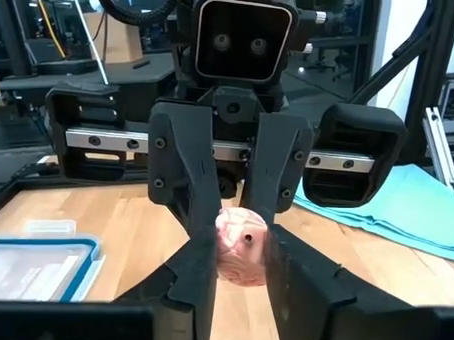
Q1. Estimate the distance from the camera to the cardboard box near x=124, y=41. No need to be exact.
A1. 108 centimeters

